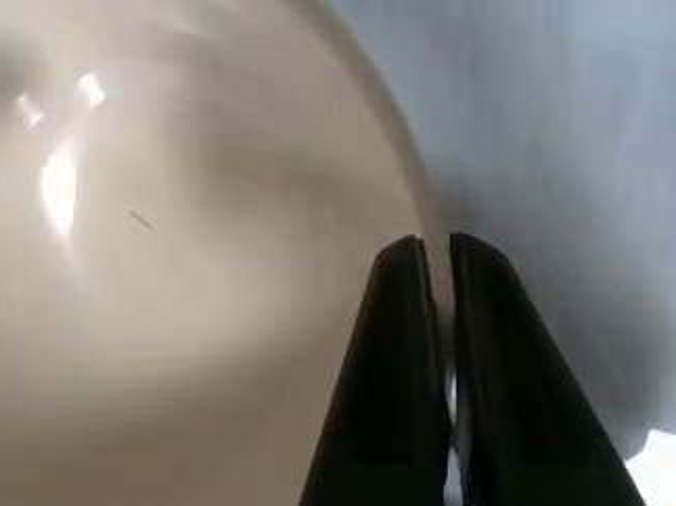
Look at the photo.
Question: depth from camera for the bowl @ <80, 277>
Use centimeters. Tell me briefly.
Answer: From where the picture was taken, the bowl @ <80, 277> is about 20.1 centimeters away.

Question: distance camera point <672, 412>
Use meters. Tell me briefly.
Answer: Measured from the camera, point <672, 412> is 0.631 meters away.

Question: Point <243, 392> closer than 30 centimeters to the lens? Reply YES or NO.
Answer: YES.

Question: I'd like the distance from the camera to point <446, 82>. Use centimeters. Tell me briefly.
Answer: Relative to the camera, point <446, 82> sits at a depth of 65.7 centimeters.

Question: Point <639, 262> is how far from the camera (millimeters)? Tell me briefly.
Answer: Relative to the camera, point <639, 262> sits at a depth of 624 millimeters.

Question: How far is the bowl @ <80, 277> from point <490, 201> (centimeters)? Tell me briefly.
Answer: Taking depth into account, the bowl @ <80, 277> and point <490, 201> are 51.1 centimeters apart.

